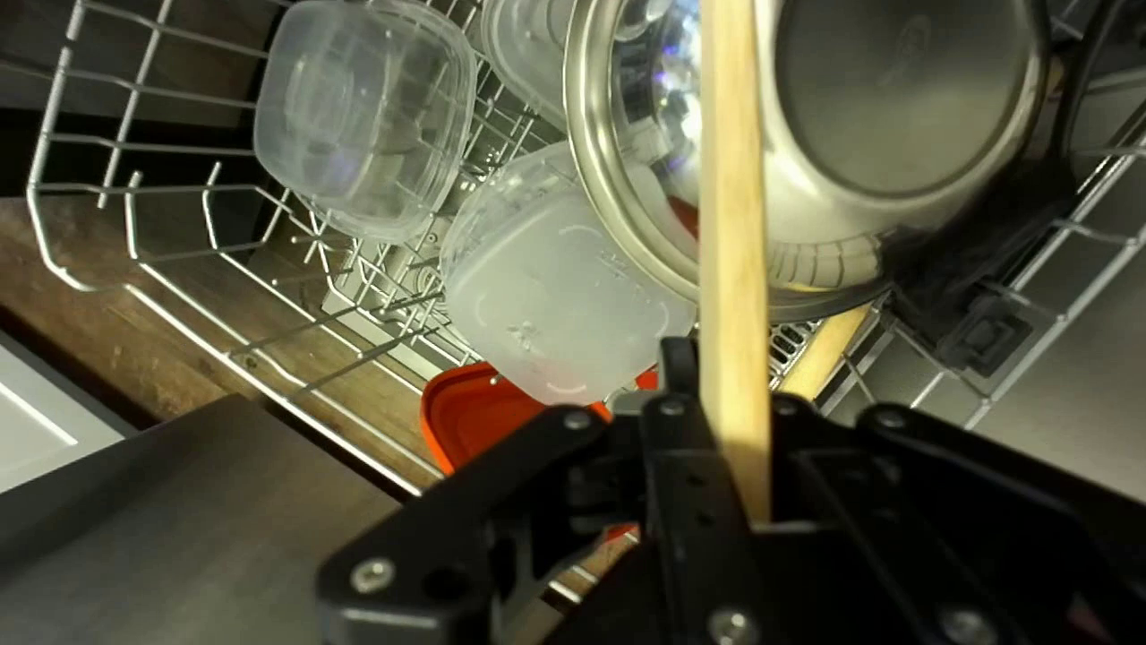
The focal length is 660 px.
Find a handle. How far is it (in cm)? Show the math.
Location: (733, 206)
Edge pixels: (699, 262), (765, 261)
Size in the image = √((765 - 699)² + (262 - 261)²) = 66 px
True size ≈ 1.3 cm
Depth = focal length × true size / size in the image = 660 × 1.3 / 66 = 13.0 cm
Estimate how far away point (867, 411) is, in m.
0.126
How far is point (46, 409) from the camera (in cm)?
109.5
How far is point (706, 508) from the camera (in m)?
0.092
